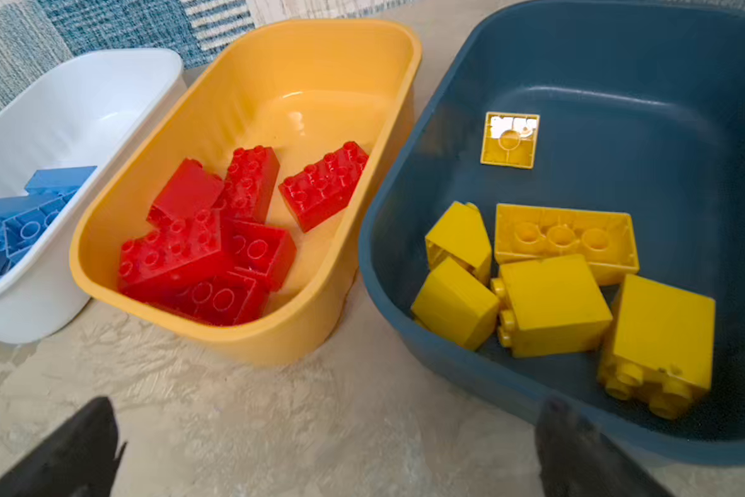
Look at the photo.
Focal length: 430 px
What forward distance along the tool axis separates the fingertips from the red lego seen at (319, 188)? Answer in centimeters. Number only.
18.8

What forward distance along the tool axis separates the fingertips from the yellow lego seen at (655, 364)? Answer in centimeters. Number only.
5.8

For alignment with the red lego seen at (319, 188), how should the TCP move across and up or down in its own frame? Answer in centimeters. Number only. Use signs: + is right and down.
(-0.2, 3.7)

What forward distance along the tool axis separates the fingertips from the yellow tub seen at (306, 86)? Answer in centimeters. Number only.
31.5

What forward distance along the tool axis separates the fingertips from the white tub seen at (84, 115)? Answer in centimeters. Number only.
35.2

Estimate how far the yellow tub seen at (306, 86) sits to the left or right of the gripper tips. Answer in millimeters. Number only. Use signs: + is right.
-14

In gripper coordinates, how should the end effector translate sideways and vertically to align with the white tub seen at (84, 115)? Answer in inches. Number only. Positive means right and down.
(-9.4, 1.6)

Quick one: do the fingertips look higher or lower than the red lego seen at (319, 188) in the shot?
lower

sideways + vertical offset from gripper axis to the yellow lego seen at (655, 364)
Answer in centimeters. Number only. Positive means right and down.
(13.1, 4.5)

